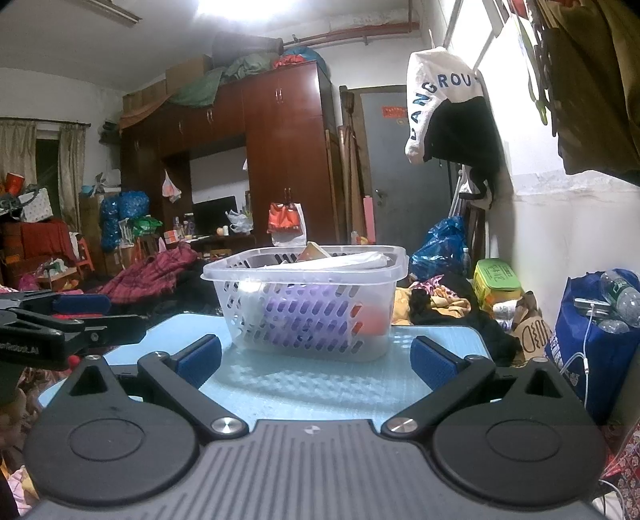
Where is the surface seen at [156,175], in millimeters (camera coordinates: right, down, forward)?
(-1862, -1055, 2975)

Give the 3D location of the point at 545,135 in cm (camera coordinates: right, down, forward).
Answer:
(73.7, -42.7, 68.4)

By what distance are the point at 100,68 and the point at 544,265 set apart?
4692 millimetres

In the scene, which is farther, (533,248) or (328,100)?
(328,100)

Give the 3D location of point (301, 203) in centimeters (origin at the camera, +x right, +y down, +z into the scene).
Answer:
(-14.6, -56.1, 261.0)

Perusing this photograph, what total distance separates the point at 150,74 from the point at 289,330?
434.0 cm

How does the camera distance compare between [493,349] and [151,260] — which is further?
[151,260]

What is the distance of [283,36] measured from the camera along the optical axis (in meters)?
2.62

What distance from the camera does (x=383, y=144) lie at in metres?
2.59

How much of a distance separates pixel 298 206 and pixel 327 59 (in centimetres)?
179.7

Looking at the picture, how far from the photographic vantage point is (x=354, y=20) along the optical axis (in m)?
2.40

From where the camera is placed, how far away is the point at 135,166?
302.4 cm

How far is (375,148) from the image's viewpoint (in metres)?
2.61

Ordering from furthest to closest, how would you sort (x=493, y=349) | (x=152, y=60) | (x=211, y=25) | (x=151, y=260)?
(x=152, y=60) > (x=211, y=25) > (x=151, y=260) > (x=493, y=349)

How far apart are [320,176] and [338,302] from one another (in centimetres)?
230.3

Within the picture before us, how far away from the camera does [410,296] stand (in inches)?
49.28

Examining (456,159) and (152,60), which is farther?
(152,60)

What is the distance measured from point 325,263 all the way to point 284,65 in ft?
8.91

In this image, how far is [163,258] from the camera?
153.2 cm

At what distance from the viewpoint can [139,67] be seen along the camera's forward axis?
270.9cm

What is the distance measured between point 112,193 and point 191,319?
3.49 meters

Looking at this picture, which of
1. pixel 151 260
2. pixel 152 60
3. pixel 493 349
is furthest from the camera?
pixel 152 60

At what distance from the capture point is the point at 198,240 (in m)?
3.02
